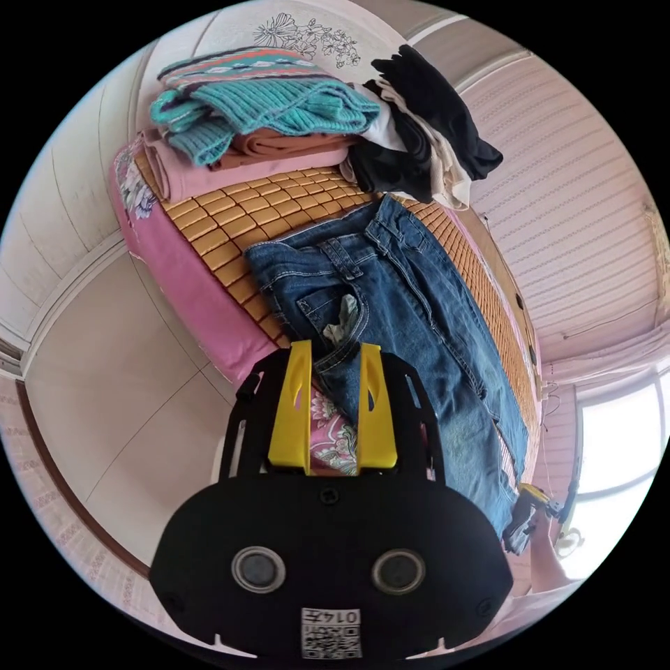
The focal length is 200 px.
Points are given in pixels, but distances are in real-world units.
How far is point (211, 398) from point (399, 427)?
2.254 feet

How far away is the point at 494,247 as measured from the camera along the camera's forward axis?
1180 mm

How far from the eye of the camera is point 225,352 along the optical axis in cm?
19.4

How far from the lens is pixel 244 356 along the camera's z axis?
0.632ft

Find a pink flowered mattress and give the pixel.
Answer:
(202, 300)

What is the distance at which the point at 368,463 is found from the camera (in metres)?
0.061

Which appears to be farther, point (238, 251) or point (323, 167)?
point (323, 167)

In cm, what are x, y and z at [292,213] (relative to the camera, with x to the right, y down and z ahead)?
(-6.5, -18.7, 24.7)

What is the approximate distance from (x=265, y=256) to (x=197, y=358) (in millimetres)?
581

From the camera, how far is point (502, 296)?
80.4 cm

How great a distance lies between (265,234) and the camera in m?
0.214

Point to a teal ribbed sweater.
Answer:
(280, 108)

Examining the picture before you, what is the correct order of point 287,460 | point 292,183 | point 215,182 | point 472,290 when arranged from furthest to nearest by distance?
point 472,290, point 292,183, point 215,182, point 287,460

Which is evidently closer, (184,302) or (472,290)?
(184,302)

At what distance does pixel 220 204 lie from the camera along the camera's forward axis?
0.629 ft

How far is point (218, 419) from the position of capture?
56.0 cm

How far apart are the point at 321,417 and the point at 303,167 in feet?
1.350

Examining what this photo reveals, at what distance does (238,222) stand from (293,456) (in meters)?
0.257

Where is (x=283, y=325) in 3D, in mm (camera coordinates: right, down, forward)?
(-54, -17, 194)
